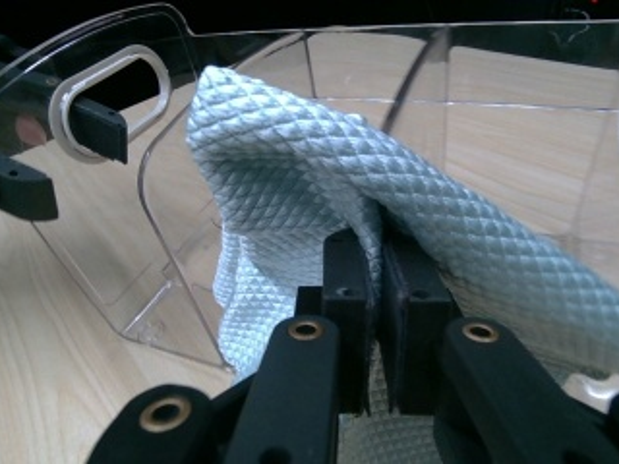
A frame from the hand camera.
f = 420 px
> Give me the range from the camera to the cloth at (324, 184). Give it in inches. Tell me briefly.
Looks like 3.7 in.
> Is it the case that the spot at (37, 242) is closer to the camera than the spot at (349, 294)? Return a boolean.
false
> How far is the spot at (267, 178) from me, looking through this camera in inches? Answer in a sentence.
The camera is 3.7 in from the spot at (267, 178).
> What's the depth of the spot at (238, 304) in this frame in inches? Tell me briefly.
4.7 in or so.
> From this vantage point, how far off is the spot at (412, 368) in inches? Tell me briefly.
Estimated at 2.9 in.
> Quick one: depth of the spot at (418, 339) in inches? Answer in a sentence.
The camera is 2.8 in from the spot at (418, 339).
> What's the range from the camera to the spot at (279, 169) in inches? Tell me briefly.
Somewhere near 3.7 in.
